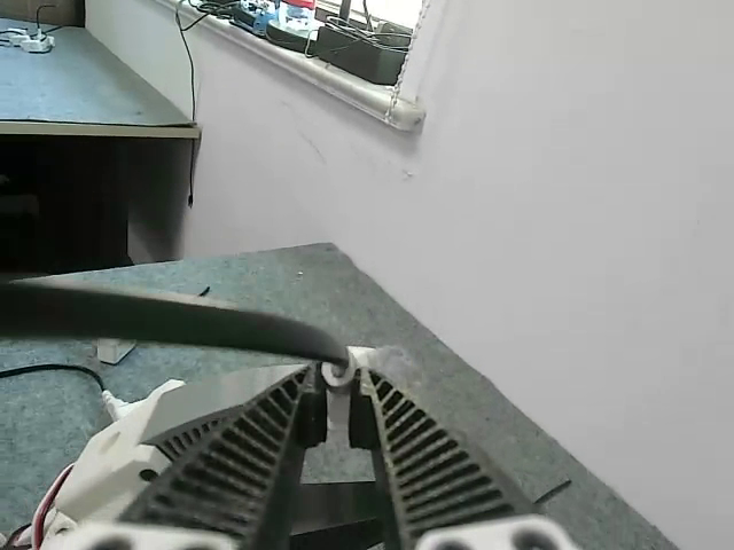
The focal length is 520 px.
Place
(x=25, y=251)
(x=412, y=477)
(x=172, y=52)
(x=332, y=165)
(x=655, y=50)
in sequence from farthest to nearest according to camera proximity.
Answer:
(x=25, y=251) → (x=172, y=52) → (x=332, y=165) → (x=655, y=50) → (x=412, y=477)

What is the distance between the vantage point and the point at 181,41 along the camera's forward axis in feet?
3.752

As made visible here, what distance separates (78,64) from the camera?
1334mm

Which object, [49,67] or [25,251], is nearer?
[49,67]

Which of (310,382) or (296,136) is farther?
(296,136)

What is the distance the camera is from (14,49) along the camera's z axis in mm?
1324

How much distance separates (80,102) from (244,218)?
45.1cm

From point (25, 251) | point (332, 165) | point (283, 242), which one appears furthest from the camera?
point (25, 251)

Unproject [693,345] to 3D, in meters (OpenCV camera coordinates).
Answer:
(0.282, 0.062, 0.466)

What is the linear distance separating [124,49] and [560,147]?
52.64 inches

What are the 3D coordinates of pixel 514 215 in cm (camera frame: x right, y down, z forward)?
(15.4, -6.8, 58.6)

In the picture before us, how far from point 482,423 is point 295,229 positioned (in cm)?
50.8

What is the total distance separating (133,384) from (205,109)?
0.786 m

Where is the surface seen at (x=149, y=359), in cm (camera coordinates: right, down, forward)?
(-24.1, 8.8, 54.8)

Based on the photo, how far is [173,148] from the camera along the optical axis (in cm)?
130.9

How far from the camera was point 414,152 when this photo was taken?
2.246 ft

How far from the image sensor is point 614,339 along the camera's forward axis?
0.521 meters

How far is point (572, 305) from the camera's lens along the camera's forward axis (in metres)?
0.549

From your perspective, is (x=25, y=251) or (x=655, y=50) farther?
(x=25, y=251)

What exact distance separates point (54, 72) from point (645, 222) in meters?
1.355

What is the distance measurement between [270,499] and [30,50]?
1.664 m

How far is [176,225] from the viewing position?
1377mm

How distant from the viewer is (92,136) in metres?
1.180
